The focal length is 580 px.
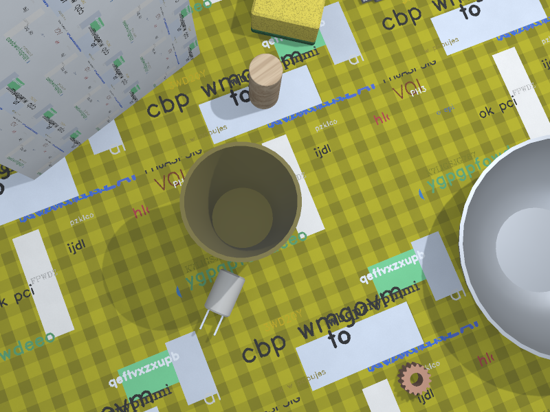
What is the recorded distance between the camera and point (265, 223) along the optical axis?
1.636ft

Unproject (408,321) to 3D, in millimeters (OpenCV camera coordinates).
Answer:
(114, 99, 498)

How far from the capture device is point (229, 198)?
0.50m

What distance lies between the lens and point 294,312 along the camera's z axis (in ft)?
1.62

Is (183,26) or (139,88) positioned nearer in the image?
(183,26)

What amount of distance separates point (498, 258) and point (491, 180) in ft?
0.24

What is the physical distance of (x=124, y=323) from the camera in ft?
1.60

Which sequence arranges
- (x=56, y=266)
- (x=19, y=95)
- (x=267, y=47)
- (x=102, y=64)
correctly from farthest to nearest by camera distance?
(x=267, y=47), (x=56, y=266), (x=102, y=64), (x=19, y=95)

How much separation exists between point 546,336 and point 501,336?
38 millimetres

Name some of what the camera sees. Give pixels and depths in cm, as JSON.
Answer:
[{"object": "cup", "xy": [240, 202], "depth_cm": 50.0}, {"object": "cylinder", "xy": [265, 80], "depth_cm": 45.4}, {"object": "plug", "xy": [223, 294], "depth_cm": 47.2}, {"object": "gear", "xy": [421, 380], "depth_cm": 48.3}]

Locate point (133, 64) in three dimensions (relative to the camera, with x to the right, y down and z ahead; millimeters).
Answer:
(-109, -109, 444)

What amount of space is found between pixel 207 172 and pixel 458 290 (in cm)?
24.4

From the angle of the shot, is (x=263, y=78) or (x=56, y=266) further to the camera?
(x=56, y=266)

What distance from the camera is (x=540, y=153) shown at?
0.48 meters

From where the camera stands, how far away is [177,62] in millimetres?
500

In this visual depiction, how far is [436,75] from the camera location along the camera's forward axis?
1.729 ft

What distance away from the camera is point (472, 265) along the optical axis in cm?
48.4

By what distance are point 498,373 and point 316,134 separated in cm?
25.9
